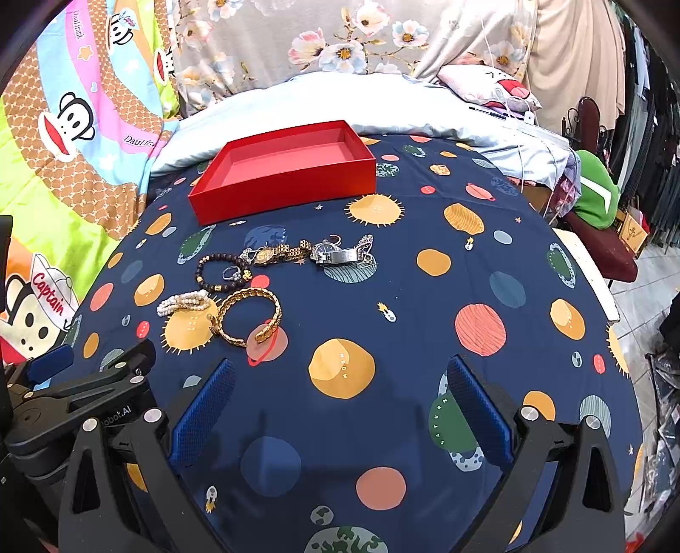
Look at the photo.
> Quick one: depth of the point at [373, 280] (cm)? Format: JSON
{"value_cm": 23.5}
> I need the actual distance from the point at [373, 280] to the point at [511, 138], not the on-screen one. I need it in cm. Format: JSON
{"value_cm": 59.7}
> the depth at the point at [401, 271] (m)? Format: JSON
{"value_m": 0.239}
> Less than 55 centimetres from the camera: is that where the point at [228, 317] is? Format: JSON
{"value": true}
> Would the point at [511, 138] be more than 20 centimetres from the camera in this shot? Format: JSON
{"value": true}
